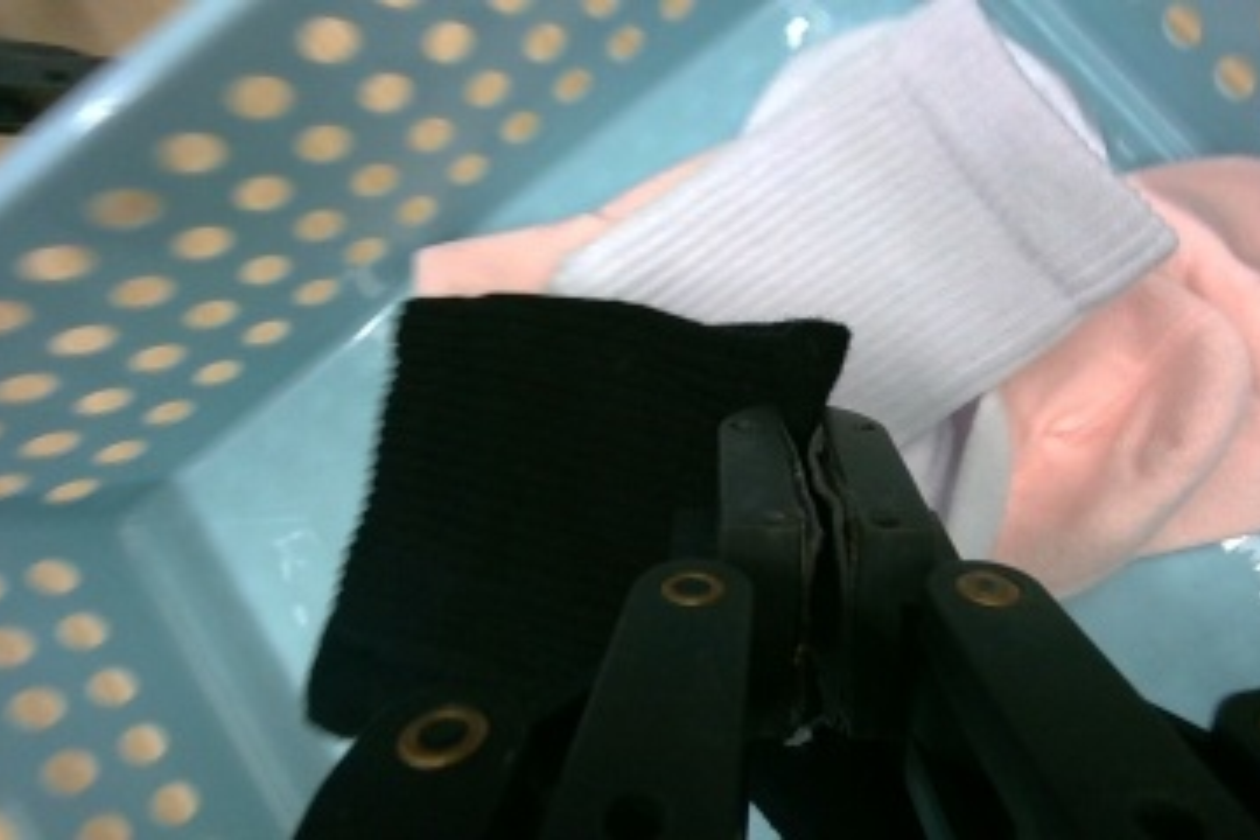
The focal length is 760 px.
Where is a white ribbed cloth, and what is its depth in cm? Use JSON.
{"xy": [915, 215], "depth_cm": 14.8}
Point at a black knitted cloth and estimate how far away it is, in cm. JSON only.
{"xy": [558, 404], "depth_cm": 14.4}
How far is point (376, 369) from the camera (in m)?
0.191
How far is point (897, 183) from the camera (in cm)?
14.9
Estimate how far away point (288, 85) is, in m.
0.127
